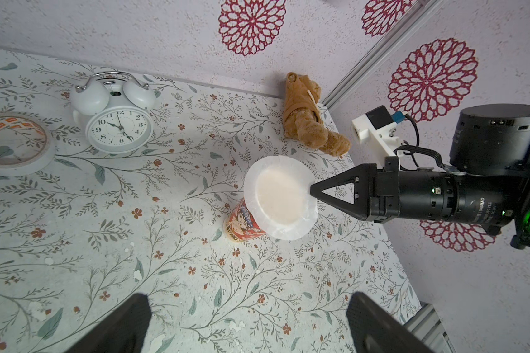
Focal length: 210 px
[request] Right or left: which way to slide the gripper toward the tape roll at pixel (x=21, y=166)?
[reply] left
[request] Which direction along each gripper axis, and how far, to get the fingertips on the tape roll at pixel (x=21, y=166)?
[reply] left 33.5 cm, then down 2.5 cm, then forward 21.9 cm
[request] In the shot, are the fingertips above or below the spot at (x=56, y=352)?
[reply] above
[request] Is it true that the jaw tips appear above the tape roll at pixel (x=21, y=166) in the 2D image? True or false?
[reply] false
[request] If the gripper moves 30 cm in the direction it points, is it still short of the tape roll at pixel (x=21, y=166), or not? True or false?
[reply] false
